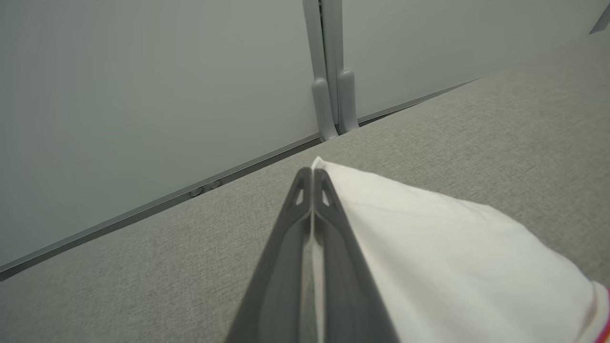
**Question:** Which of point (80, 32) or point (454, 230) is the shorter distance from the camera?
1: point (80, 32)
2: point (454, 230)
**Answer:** 2

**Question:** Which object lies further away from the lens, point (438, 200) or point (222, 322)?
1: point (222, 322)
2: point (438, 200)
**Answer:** 2

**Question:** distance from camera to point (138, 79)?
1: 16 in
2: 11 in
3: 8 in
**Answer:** 1

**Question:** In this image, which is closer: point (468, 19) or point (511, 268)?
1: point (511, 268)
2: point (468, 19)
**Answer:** 1

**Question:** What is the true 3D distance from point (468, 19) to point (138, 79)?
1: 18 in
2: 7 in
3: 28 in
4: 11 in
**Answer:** 3

